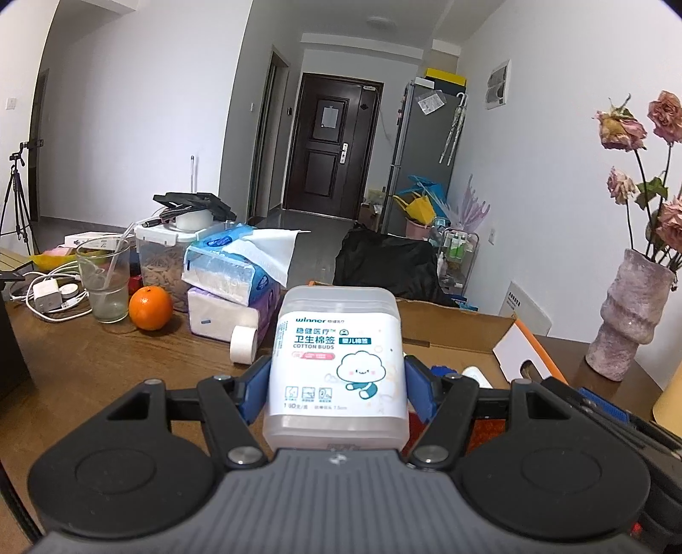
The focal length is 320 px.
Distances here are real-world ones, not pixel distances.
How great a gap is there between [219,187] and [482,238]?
6.899 feet

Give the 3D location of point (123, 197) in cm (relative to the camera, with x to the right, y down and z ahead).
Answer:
(-211.6, -85.4, 251.0)

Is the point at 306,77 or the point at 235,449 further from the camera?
the point at 306,77

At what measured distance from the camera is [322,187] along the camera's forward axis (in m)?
4.587

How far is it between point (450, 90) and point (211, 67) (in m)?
2.165

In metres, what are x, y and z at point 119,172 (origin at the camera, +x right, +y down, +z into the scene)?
(-2.141, -1.087, 2.408)

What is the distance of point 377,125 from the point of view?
4170 millimetres

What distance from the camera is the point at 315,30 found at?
3.350 m

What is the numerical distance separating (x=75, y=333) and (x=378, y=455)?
46.5 cm

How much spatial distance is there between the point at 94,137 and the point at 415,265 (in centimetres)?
328.0

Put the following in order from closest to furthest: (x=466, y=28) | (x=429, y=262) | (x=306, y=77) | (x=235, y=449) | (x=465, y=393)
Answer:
(x=235, y=449) → (x=465, y=393) → (x=429, y=262) → (x=466, y=28) → (x=306, y=77)

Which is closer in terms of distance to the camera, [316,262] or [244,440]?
[244,440]

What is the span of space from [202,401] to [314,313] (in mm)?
73

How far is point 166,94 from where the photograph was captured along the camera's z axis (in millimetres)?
2132

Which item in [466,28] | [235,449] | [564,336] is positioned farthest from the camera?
[466,28]

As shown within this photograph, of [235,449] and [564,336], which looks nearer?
[235,449]

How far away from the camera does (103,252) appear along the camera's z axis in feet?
1.310

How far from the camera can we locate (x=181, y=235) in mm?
392

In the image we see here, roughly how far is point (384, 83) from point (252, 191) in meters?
2.478

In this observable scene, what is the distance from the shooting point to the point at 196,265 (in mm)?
368

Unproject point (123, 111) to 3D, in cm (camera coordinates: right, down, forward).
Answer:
(-205.9, -164.6, 217.4)

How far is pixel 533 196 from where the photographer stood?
1306 millimetres

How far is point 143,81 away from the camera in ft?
6.775
